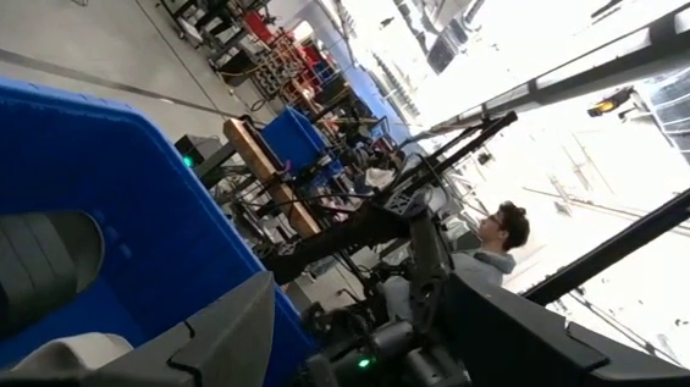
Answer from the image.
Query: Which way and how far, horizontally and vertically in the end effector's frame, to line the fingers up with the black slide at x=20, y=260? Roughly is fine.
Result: You'd move 0.29 m to the left and 0.10 m down.
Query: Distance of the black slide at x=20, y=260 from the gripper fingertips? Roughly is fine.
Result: 0.38 m from the fingertips.
